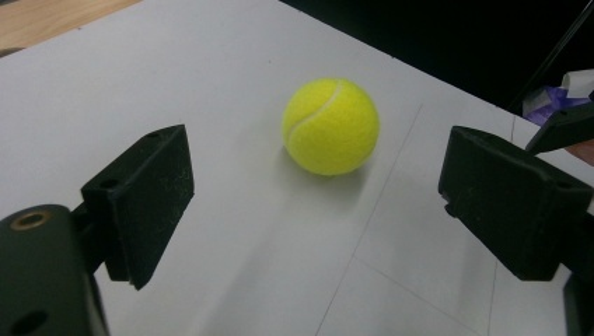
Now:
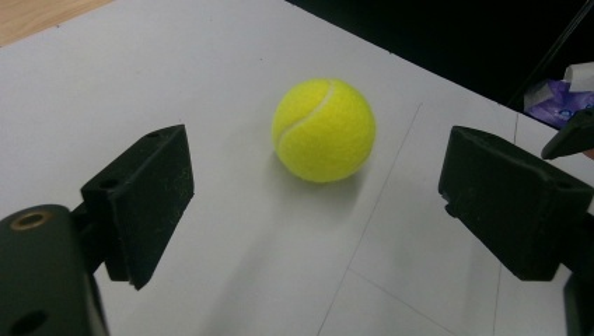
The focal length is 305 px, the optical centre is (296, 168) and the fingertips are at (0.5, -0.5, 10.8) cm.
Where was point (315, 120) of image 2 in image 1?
[324, 115]
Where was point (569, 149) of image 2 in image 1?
[550, 145]
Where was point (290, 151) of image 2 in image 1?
[299, 145]
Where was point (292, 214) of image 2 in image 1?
[299, 206]
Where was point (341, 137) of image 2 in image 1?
[347, 132]
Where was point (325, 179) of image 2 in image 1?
[332, 172]
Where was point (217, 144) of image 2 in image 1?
[228, 140]
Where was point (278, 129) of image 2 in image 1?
[288, 124]
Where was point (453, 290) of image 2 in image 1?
[452, 278]
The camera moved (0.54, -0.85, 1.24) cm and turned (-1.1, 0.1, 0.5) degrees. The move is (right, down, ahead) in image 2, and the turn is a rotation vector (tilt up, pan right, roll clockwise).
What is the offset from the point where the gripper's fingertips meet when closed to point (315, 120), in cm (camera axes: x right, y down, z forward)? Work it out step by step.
In image 1: (324, 115)
Lens distortion: small
With the camera's turn undone = (324, 115) rotated by (1.1, -0.1, -0.5) degrees = (323, 109)
Disparity in y = 109 - 120 = -11 px
Pixels from centre = 109 - 168 = -59 px
Depth = (focal length * move down - pixels from centre * move ahead) / disparity = (305 * (-0.85) - (-59) * 1.24) / (-11) = (-259.25 - (-73.16)) / (-11) = -186.09 / (-11) = 16.9 cm
Right of the camera = (x - centre x) * depth / focal length = (315 - 296) * 16.9 / 305 = 1.1 cm
Down from the camera = (y - centre y) * depth / focal length = (120 - 168) * 16.9 / 305 = -2.7 cm
From the fingertips = (right, down, depth) - fingertips = (1.1, -2.7, 16.9) - (0.5, -0.5, 10.8) = (0.6, -2.2, 6.1) cm
Between the fingers? no
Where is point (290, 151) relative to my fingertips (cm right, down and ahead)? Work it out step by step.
In image 1: (299, 145)
Lens distortion: small
With the camera's turn undone = (299, 145) rotated by (1.1, -0.1, -0.5) degrees = (298, 139)
Disparity in y = 139 - 151 = -12 px
Pixels from centre = 139 - 168 = -29 px
Depth = (focal length * move down - pixels from centre * move ahead) / disparity = (305 * (-0.85) - (-29) * 1.24) / (-12) = (-259.25 - (-35.96)) / (-12) = -223.29 / (-12) = 18.6 cm
Right of the camera = (x - centre x) * depth / focal length = (290 - 296) * 18.6 / 305 = -0.4 cm
Down from the camera = (y - centre y) * depth / focal length = (151 - 168) * 18.6 / 305 = -1.0 cm
From the fingertips = (right, down, depth) - fingertips = (-0.4, -1.0, 18.6) - (0.5, -0.5, 10.8) = (-0.9, -0.5, 7.8) cm
Between the fingers? no
